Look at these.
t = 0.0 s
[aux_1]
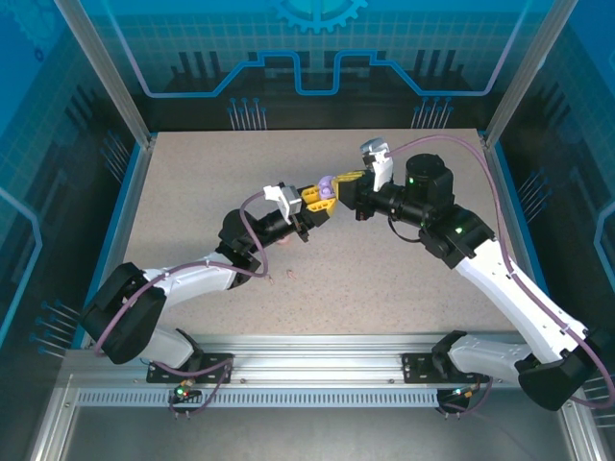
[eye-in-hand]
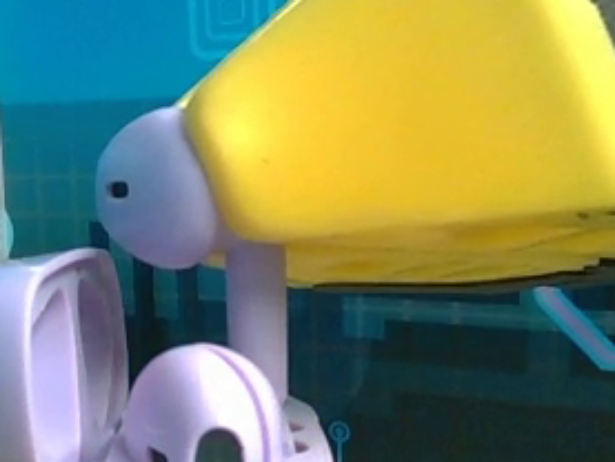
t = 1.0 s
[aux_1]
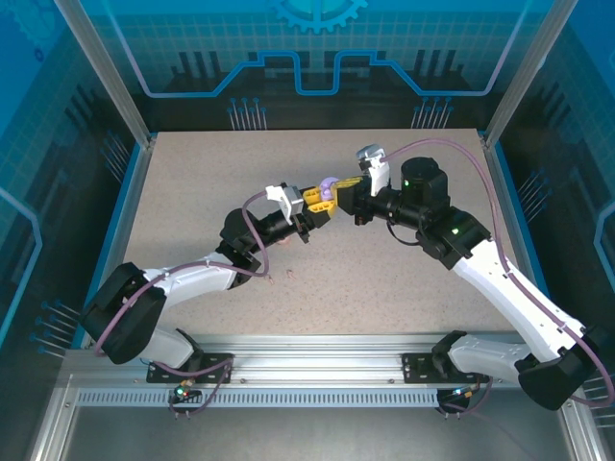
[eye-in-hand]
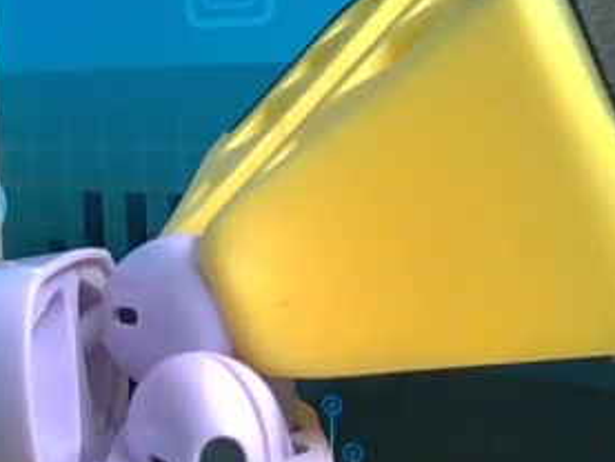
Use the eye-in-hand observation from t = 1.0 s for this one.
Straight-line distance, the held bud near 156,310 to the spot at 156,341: 0.003 m.
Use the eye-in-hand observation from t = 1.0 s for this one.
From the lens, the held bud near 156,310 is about 0.080 m away.
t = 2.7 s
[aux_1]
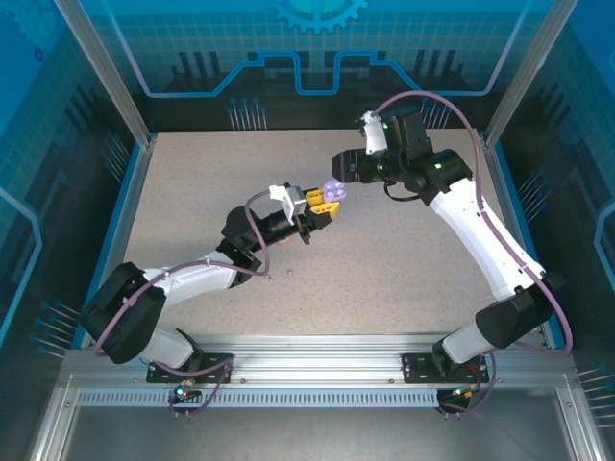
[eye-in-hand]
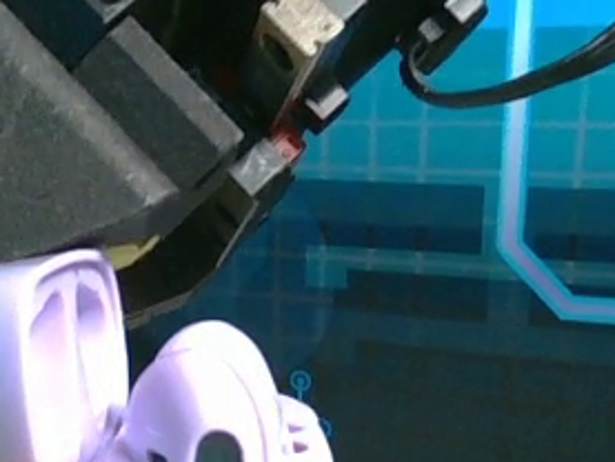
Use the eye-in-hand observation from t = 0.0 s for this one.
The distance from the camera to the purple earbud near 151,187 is 0.081 m.
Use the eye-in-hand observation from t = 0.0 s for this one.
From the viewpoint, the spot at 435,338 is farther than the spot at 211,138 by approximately 0.605 m.
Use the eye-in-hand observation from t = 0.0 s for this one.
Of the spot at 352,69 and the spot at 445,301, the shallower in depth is the spot at 352,69.
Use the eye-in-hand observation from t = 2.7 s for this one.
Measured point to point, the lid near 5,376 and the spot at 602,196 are 0.611 m apart.
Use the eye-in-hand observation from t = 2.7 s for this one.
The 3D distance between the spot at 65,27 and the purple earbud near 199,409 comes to 0.053 m.
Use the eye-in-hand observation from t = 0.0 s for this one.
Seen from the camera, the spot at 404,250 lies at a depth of 0.088 m.
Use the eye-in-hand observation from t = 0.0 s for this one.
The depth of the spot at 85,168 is 0.758 m.
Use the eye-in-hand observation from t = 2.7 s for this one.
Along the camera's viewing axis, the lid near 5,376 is 0.067 m out.
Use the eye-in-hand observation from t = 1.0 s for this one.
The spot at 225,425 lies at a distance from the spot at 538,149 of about 0.033 m.
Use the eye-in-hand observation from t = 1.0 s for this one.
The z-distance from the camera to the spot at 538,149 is 0.071 m.
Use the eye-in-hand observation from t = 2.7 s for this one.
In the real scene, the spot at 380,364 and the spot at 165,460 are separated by 0.635 m, point to point.
